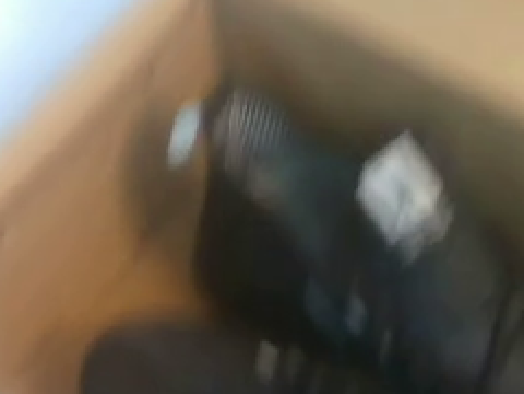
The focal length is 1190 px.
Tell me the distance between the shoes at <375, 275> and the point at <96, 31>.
30.6 cm.
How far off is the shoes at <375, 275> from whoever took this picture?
51.8 cm.
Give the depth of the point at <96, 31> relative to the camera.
74.7 cm.
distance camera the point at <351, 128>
58.4 cm.
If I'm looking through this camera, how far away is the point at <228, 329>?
57.4 cm.
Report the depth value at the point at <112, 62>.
55.9 cm.
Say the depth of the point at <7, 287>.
54.8 cm.
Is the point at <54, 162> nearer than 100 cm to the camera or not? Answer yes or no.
Yes.
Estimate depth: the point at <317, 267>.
53.3 cm.
